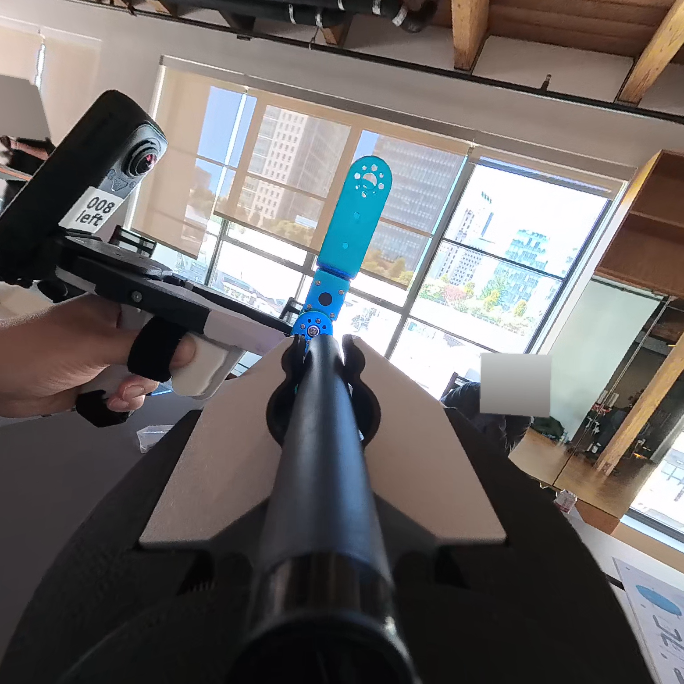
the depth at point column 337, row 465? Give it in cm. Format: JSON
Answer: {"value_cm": 6.3}
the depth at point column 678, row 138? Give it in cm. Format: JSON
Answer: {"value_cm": 259.4}
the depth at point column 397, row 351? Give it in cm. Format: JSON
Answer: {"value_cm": 373.4}
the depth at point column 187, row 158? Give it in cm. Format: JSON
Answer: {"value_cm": 430.6}
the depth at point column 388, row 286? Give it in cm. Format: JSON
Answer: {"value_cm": 373.5}
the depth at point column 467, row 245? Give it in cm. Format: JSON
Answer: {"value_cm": 347.5}
